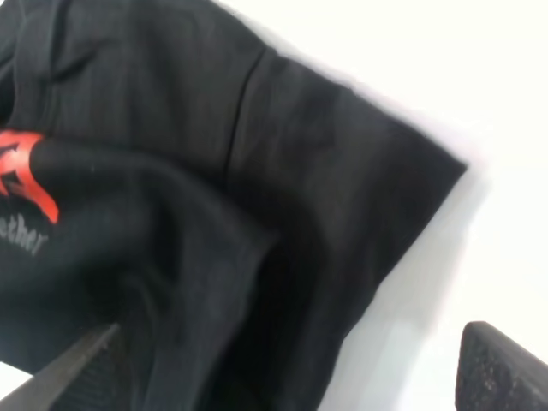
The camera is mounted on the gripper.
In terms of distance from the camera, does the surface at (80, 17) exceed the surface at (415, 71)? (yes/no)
yes
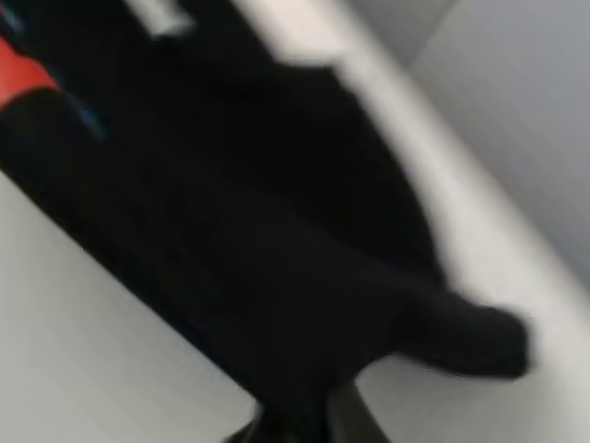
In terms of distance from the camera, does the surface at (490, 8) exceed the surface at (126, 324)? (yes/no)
yes
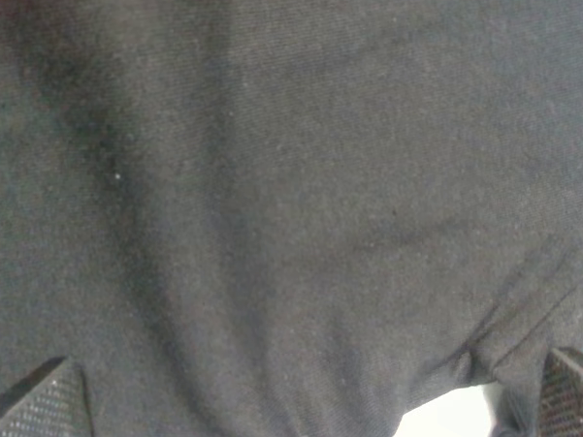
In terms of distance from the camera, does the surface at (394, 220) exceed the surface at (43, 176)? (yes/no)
yes
